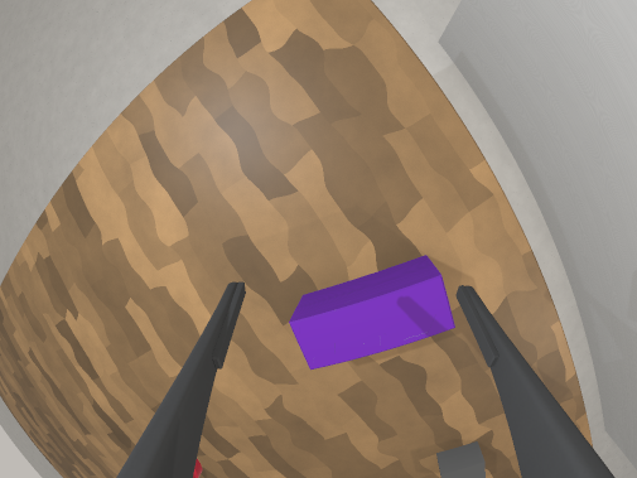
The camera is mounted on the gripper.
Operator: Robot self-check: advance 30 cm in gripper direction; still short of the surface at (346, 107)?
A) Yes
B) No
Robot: B)
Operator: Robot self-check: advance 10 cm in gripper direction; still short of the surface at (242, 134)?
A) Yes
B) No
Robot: A)
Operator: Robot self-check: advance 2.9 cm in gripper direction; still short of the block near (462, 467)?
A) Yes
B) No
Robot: B)
